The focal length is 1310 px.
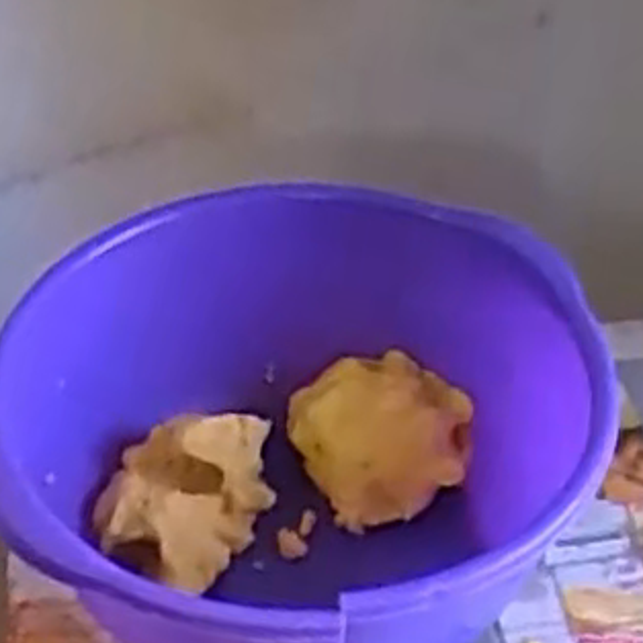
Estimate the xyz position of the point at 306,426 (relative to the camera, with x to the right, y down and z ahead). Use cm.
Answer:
(-1.0, 6.8, 85.5)

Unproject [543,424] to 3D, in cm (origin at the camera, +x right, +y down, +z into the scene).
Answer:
(15.5, 7.2, 90.9)

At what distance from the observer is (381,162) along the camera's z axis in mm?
1199

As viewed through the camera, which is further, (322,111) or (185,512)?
(322,111)

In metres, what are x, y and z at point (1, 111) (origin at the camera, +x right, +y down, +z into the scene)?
(-0.248, -0.163, 1.020)

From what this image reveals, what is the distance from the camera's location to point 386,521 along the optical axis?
0.842 m

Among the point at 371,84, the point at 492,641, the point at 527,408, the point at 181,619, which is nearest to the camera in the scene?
the point at 181,619

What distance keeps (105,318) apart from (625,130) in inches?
33.71

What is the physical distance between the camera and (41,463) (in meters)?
0.829

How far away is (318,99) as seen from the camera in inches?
45.65

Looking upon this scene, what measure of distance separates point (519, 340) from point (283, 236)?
0.174m

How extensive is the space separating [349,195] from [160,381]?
207mm

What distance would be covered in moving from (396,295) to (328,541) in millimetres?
173

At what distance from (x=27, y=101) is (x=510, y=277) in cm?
43.4

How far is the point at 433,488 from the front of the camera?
83.7cm

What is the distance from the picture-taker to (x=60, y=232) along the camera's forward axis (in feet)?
3.559

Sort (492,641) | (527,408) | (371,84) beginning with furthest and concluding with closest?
(371,84) → (527,408) → (492,641)

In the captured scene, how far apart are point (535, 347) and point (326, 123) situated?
387 mm

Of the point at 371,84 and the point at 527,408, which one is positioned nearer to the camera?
the point at 527,408

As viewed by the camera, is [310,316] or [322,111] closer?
[310,316]

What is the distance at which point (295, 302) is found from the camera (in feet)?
3.003

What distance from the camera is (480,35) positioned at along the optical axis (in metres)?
1.158

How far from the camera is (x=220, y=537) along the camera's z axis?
0.826 meters
